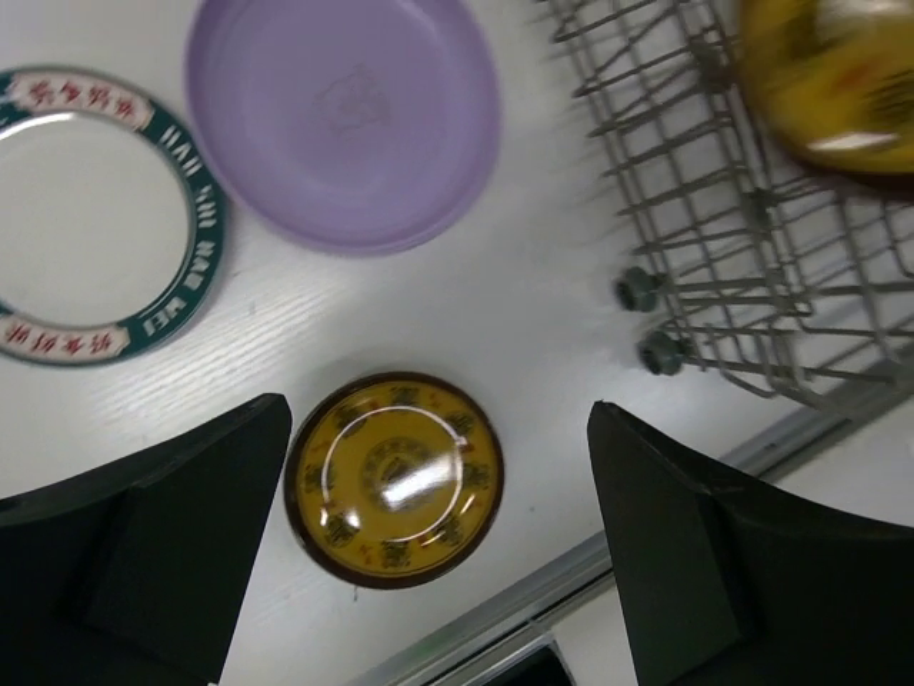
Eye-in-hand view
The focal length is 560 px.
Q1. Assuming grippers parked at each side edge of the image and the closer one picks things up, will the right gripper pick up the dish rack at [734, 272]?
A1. yes

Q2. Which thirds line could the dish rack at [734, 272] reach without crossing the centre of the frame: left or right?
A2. right

